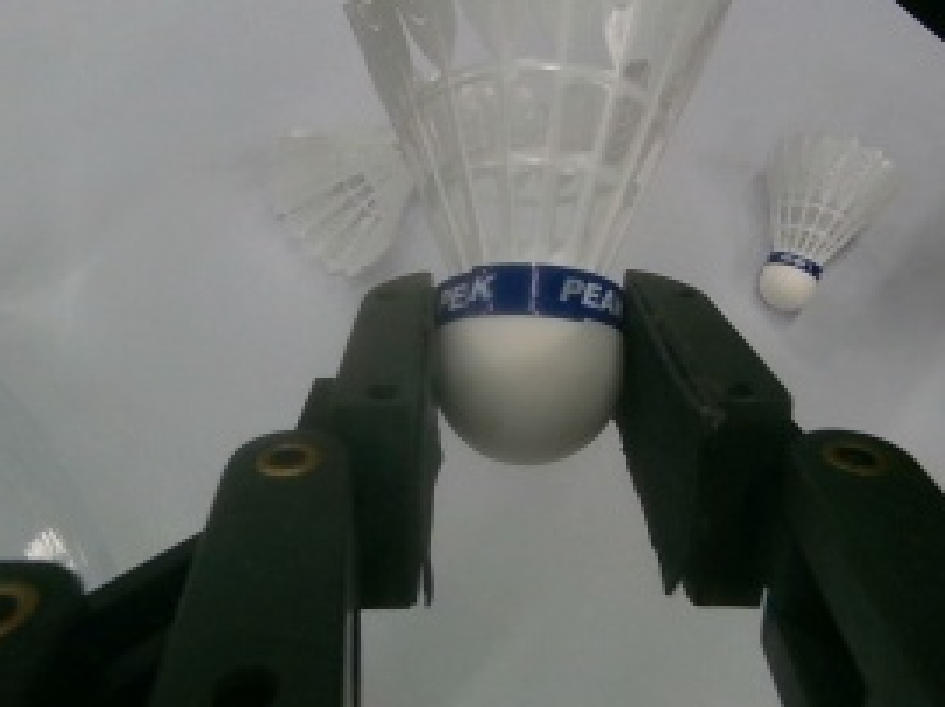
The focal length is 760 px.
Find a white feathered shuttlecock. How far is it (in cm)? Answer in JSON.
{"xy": [337, 173], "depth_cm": 34.1}
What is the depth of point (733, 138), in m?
0.411
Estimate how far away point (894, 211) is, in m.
0.413
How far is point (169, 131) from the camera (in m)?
0.338
